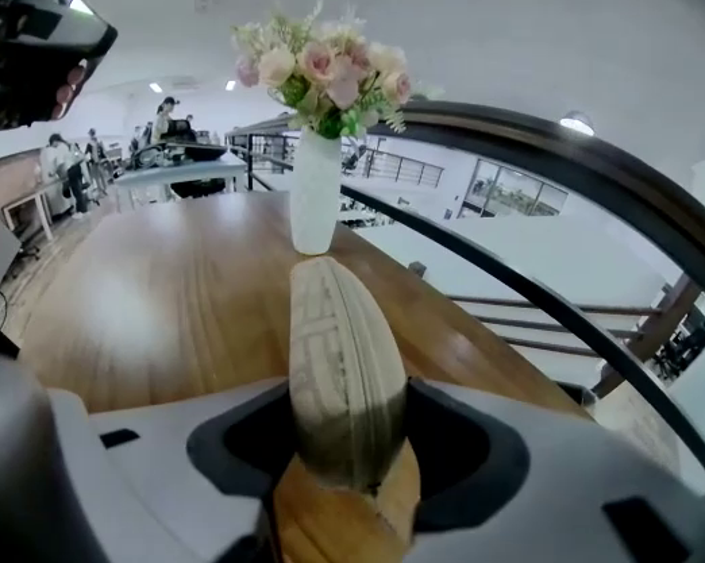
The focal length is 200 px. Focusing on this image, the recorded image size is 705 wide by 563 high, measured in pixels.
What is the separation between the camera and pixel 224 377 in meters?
0.15

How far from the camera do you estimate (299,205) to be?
294 millimetres

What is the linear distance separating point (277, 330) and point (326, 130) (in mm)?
242

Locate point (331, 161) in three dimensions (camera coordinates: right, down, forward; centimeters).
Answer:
(-2.9, -16.3, 25.3)

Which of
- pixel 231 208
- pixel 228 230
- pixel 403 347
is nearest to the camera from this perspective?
pixel 403 347

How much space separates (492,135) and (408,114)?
175 millimetres

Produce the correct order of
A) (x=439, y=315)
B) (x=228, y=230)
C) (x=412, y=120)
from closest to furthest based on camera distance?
1. (x=439, y=315)
2. (x=412, y=120)
3. (x=228, y=230)

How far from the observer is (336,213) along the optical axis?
1.029ft

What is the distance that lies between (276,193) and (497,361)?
71.0 cm

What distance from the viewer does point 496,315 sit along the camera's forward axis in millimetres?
1507

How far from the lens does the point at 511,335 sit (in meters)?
1.42

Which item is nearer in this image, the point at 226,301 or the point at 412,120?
the point at 226,301

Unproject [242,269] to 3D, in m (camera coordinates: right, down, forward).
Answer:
(-0.160, -0.017, 0.277)

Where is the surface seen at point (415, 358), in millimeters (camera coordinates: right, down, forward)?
(66, 82, 204)

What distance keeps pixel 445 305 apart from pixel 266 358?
242 mm

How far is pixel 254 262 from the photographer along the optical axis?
295mm

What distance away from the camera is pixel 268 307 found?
22.8cm

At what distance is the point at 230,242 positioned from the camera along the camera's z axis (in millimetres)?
334

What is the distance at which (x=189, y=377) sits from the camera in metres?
0.14

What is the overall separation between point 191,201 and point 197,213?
13.6cm

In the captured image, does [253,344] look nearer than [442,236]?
Yes

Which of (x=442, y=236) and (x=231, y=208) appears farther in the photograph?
(x=231, y=208)

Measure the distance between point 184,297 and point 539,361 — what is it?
204.0 cm
